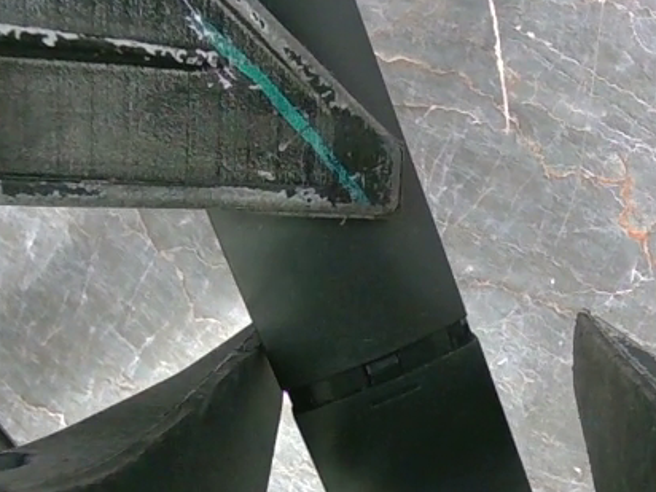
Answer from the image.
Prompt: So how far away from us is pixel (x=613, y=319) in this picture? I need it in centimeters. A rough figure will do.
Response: 31

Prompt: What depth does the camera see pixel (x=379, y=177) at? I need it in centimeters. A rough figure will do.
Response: 12

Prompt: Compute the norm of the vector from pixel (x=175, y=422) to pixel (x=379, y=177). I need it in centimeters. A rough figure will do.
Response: 5

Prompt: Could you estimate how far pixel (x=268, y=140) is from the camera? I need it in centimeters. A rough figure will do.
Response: 12

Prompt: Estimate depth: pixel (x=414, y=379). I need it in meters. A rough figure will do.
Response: 0.13

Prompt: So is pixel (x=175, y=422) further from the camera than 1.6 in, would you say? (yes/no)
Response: yes

